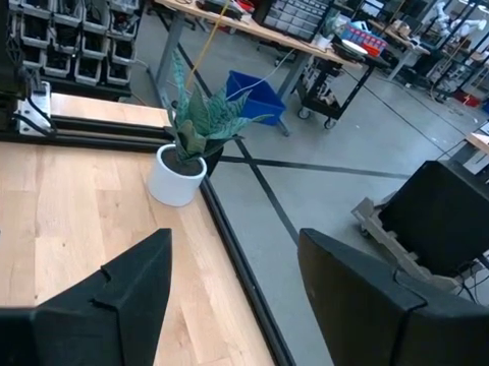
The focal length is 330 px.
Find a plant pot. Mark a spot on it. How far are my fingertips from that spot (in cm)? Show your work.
Where the fingertips would meet: at (234, 240), depth ≈ 10.9 cm
Plant pot: at (172, 186), depth ≈ 57.8 cm
Ahead = object depth - fingertip depth = 57.8 - 10.9 = 46.9 cm
Right of the fingertips ≈ -6.2 cm
Down from the fingertips ≈ -1.5 cm
Total distance = sqrt(ahead^2 + right^2 + down^2) = sqrt(46.9^2 + (-6.2)^2 + (-1.5)^2) = 47.3 cm
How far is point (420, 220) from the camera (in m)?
1.99
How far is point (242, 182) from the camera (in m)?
2.21
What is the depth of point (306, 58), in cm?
288.7
